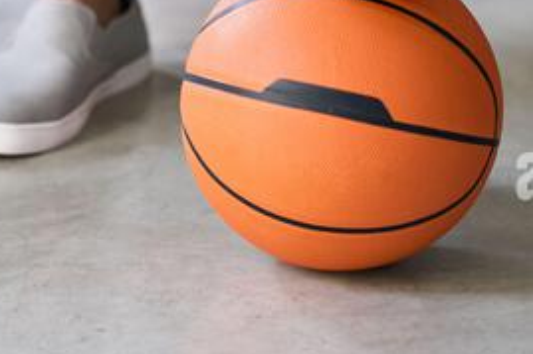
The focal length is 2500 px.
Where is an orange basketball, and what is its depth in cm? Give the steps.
Location: (339, 113)
Edges: (181, 101), (498, 129)
Apparent size = √((498 - 181)² + (129 - 101)²) = 318 px
True size ≈ 23.7 cm
Distance = focal length × true size / apparent size = 2500 × 23.7 / 318 = 186.3 cm
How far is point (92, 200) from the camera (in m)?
2.10
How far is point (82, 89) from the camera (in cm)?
233.0
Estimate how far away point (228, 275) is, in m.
1.93
